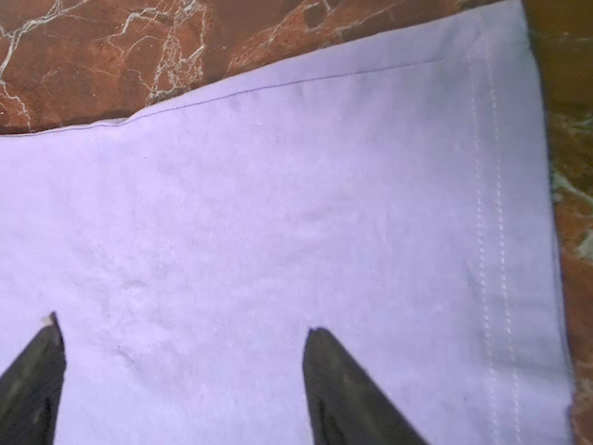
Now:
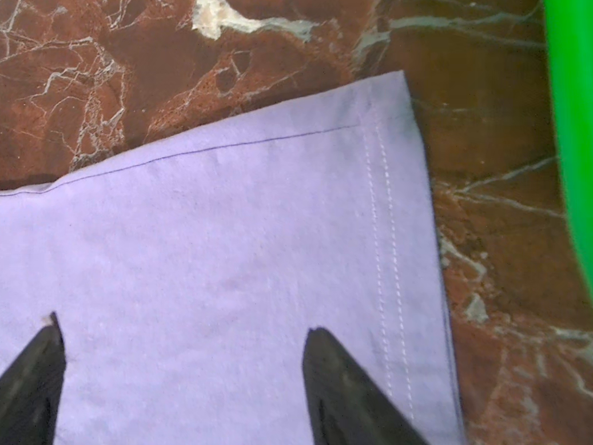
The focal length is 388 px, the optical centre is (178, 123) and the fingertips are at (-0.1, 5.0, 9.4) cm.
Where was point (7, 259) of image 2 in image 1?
[80, 190]
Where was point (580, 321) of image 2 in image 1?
out of view
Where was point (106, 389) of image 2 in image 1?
[176, 313]
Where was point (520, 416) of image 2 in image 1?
out of view
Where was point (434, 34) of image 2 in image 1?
out of view
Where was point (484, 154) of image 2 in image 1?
out of view
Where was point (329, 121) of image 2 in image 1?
[430, 52]
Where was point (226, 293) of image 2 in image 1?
[306, 224]
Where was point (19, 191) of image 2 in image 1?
[95, 125]
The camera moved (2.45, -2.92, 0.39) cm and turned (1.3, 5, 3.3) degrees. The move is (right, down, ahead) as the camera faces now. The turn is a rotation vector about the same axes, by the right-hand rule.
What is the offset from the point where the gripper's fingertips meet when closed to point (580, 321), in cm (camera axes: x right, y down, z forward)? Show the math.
In image 1: out of view, so can't triangulate
Estimated depth ≈ 13.0 cm
Right of the camera ≈ 13.6 cm
Down from the camera ≈ 6.2 cm
From the fingertips = (right, down, depth) - fingertips = (13.6, 6.2, 13.0) - (-0.1, 5.0, 9.4) = (13.7, 1.2, 3.6) cm
Between the fingers? no
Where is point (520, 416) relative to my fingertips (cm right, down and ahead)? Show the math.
In image 1: out of view, so can't triangulate
Estimated depth ≈ 13.4 cm
Right of the camera ≈ 11.9 cm
Down from the camera ≈ 9.5 cm
From the fingertips = (right, down, depth) - fingertips = (11.9, 9.5, 13.4) - (-0.1, 5.0, 9.4) = (12.0, 4.5, 4.0) cm
Between the fingers? no
